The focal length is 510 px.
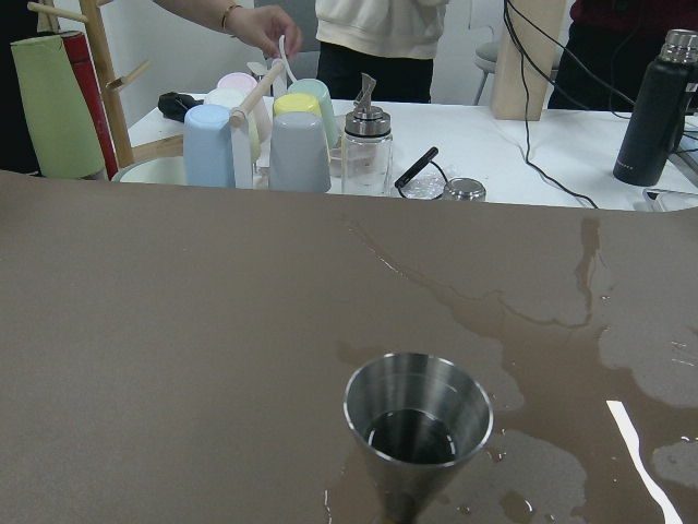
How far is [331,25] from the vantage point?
128.7cm

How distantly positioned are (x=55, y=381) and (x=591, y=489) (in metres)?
0.319

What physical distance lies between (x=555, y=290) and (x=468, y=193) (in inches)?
11.23

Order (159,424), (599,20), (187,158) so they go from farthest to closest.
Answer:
(599,20) > (187,158) > (159,424)

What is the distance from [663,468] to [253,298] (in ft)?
0.934

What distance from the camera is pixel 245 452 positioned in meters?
0.279

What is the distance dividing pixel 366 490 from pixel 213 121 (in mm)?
433

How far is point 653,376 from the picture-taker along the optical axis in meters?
0.332

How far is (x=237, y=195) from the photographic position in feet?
1.739

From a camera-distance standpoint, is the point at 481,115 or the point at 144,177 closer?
the point at 144,177

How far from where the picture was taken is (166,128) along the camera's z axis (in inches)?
38.69

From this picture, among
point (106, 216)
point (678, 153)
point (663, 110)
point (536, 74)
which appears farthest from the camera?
point (536, 74)

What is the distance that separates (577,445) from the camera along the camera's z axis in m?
0.287

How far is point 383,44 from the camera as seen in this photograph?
1.285 meters

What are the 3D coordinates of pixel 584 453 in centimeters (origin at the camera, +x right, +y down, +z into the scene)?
(13.1, 10.5, 28.3)

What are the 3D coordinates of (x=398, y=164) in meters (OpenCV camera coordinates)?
(0.084, -0.173, 0.872)

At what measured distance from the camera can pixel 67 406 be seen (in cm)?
30.1

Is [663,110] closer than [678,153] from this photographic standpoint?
Yes

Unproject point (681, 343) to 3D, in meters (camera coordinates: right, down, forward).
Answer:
(0.236, 0.056, 0.360)

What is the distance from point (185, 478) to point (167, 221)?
28.2 cm

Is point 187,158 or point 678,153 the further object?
point 678,153

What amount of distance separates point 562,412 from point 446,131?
787 millimetres

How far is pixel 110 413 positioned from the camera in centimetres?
29.9
